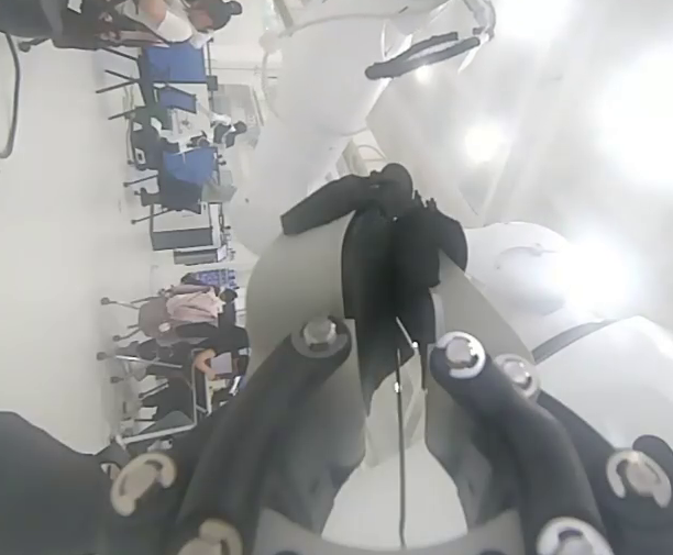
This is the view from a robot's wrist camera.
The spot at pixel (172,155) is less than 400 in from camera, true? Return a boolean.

True

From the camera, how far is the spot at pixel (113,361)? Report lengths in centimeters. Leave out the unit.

425.6

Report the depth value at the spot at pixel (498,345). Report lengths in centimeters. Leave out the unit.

9.2

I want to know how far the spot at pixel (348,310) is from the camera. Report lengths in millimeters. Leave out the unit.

106

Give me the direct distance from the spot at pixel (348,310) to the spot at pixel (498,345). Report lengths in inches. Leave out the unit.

1.3

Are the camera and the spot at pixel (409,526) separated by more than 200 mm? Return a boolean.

True

